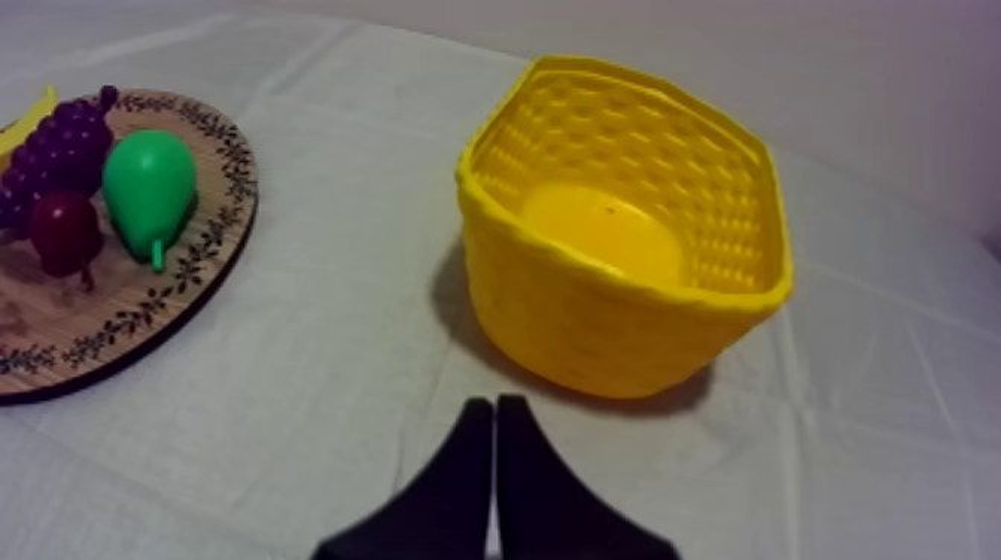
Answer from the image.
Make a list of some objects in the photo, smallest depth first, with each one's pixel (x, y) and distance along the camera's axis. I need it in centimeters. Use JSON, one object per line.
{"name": "round wooden board", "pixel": [57, 337], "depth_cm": 25.0}
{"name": "red toy fruit", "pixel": [64, 233], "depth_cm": 26.8}
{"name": "green toy pear", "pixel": [149, 194], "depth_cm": 29.0}
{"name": "purple toy grapes", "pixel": [69, 148], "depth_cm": 29.6}
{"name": "yellow basket", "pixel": [621, 231], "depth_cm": 43.6}

